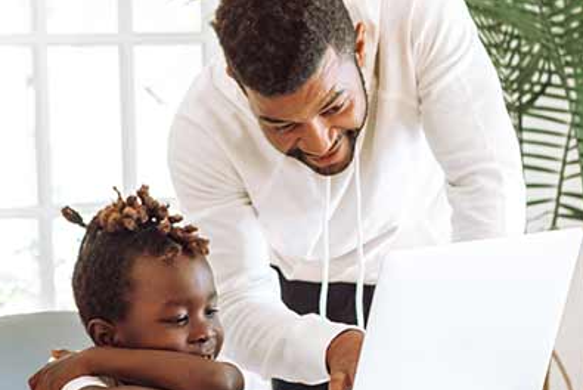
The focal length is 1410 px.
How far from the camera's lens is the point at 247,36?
5.79ft

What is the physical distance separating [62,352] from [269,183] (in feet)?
1.34

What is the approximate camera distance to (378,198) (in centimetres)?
218

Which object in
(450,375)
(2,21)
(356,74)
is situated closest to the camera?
(450,375)

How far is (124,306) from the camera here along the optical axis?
6.09ft

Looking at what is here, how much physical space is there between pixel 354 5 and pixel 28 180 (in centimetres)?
150

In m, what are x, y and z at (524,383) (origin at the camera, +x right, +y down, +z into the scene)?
(0.26, 0.21, 1.58)

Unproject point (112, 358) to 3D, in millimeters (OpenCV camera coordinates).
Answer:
(-226, 207, 1782)

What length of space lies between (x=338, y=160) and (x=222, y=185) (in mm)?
217

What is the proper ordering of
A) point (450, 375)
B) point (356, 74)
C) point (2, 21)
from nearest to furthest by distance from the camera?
1. point (450, 375)
2. point (356, 74)
3. point (2, 21)

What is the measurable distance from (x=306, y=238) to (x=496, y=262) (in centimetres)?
83

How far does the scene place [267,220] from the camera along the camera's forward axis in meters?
2.21

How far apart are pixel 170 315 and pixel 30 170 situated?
1578 mm

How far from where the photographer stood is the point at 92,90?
11.1 ft

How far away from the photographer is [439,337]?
4.65 ft

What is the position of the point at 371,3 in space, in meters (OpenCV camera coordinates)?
(0.12, -0.28, 2.06)

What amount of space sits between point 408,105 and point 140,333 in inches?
21.2

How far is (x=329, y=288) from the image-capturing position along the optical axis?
2.39m

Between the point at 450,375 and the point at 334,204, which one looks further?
the point at 334,204

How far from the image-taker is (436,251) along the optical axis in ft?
4.49

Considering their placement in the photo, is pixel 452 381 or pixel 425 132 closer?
pixel 452 381

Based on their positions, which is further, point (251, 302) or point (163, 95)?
point (163, 95)

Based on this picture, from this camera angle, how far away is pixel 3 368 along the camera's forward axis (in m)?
2.10
